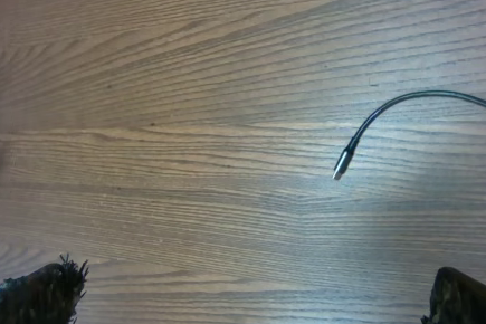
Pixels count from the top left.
Query: For alignment with the silver-tipped plug, what lateral step should the arm take? [millimeters]
Result: right by 83
Query: How much distance separates the camera from the silver-tipped plug? [millimeters] Just the number.
Result: 347
